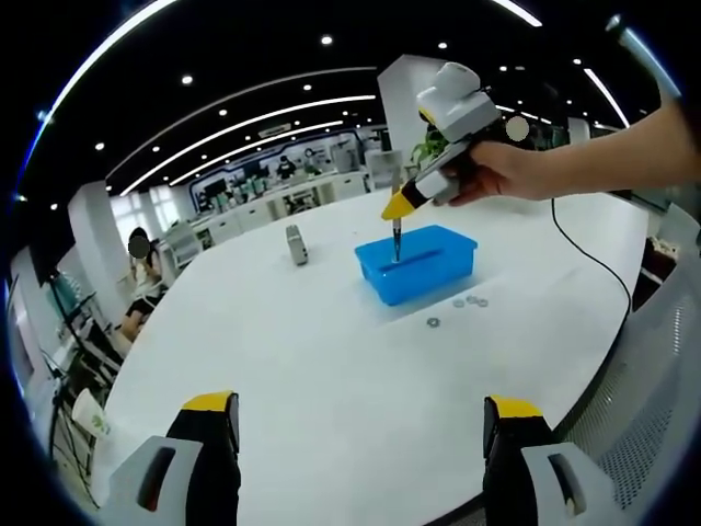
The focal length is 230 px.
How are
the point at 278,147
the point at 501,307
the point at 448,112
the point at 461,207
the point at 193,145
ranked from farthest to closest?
the point at 278,147
the point at 193,145
the point at 461,207
the point at 501,307
the point at 448,112

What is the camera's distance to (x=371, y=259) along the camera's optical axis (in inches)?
15.56

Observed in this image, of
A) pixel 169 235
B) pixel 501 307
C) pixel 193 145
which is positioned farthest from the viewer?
pixel 193 145

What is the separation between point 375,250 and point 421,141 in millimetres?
3244

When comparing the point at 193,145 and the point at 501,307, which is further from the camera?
the point at 193,145

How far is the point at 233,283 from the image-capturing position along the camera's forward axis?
1.674 feet

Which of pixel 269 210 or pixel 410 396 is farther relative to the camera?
pixel 269 210

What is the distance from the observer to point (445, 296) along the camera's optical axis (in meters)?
0.312

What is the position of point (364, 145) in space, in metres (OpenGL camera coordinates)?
(0.011, 3.301, -4.746)

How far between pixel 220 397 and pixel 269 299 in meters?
0.340

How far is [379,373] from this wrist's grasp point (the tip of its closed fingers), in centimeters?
11.8

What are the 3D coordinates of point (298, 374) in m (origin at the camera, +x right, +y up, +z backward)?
(-0.075, -0.102, -0.245)

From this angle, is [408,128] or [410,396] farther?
[408,128]

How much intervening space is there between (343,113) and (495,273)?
5595 millimetres

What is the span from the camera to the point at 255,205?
2.354m

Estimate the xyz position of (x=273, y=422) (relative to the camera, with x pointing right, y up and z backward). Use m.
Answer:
(-0.092, -0.139, -0.192)

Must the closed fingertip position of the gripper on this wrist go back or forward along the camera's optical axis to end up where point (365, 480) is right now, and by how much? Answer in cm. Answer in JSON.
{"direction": "forward", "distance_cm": 1.9}

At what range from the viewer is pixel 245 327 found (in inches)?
13.51

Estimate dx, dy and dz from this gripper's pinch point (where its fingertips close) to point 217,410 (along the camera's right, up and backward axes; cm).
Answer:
(-6.5, 0.6, 4.4)

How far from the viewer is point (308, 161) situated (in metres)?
4.709

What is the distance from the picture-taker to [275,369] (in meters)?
0.256

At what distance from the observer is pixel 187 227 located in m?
2.149

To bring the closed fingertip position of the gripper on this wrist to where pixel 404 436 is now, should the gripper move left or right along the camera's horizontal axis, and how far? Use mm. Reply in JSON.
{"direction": "right", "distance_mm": 31}

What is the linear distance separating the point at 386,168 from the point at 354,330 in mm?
2880

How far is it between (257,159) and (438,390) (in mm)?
5891

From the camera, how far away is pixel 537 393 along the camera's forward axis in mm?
155

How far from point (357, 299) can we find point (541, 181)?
0.292 meters
